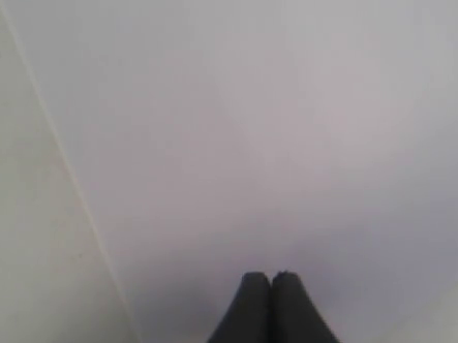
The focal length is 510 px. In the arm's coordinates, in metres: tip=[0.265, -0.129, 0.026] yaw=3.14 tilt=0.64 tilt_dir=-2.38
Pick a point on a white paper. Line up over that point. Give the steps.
White paper: at (326, 104)
Where the gripper would land: (244, 302)
Gap right in the image ≈ 0.026 m
Gap up in the image ≈ 0.054 m
Image right, in the arm's axes = (cos(yaw), sin(yaw)) = (cos(3.14), sin(3.14)) = (-1.000, 0.002)
Image up, in the arm's axes = (-sin(yaw), cos(yaw)) = (-0.002, -1.000)
Move = gap right × image right + gap up × image up = 0.026 × (-1.000, 0.002) + 0.054 × (-0.002, -1.000) = (-0.026, -0.054) m
Goal = tip + move = (0.265, -0.129) + (-0.026, -0.054) = (0.239, -0.183) m
Length of the move = √((-0.026)² + (-0.054)²) = 0.060 m
Lined up before the move (within 0.02 m)? 0.060 ≥ 0.02, so no
